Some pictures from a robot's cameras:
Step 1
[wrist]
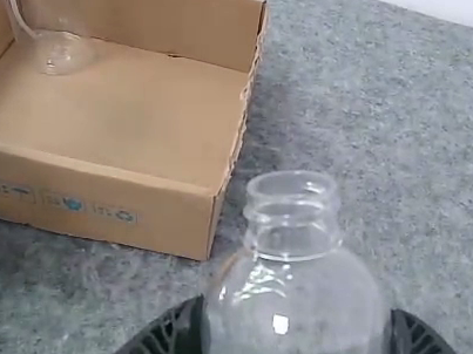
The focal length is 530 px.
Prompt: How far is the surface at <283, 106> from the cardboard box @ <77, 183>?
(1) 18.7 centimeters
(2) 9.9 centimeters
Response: 1

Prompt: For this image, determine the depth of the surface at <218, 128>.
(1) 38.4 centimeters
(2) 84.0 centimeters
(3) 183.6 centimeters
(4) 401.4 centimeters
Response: 1

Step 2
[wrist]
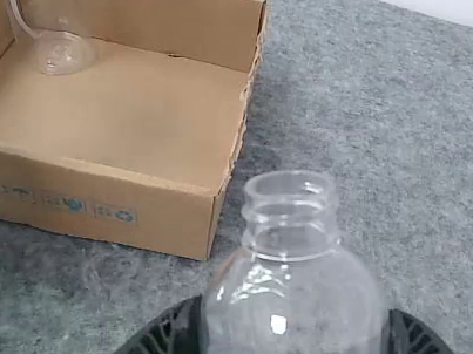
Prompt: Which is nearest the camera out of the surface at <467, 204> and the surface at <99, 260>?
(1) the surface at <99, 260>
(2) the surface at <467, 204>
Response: 1

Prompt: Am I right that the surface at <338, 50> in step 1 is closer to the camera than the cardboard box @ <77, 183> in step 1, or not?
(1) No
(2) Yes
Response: 1

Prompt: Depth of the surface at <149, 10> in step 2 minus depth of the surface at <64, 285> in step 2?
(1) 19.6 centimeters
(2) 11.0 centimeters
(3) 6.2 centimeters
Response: 2

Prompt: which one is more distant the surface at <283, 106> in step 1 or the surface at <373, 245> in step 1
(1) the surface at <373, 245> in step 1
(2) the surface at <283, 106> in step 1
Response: 2

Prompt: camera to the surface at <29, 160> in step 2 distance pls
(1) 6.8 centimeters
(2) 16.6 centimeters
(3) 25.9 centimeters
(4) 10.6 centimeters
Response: 3

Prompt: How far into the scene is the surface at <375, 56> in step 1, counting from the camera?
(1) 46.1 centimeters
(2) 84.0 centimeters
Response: 1

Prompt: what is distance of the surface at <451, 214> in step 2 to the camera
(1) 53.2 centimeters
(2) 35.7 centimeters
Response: 2

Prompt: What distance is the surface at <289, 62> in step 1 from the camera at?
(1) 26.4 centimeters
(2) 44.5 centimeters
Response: 2

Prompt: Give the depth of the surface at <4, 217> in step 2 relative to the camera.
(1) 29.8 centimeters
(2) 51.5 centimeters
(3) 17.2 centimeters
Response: 1

